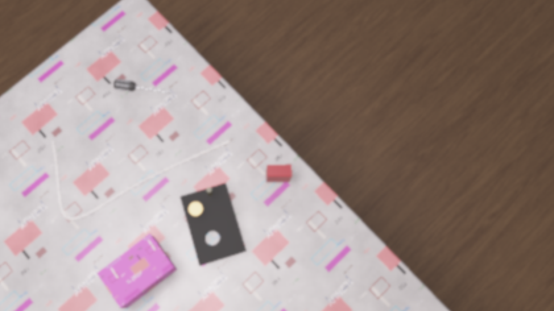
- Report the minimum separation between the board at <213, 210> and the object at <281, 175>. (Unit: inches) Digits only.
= 2.8
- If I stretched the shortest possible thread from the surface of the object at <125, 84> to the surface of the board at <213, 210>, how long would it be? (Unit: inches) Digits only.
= 7.6
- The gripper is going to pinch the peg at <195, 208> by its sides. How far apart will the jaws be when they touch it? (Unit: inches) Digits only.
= 0.9
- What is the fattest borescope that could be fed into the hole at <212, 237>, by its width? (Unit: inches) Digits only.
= 1.0
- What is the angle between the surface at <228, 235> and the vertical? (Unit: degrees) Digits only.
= 90
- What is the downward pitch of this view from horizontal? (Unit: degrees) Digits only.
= 77
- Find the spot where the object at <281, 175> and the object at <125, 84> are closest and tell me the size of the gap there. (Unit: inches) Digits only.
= 9.0
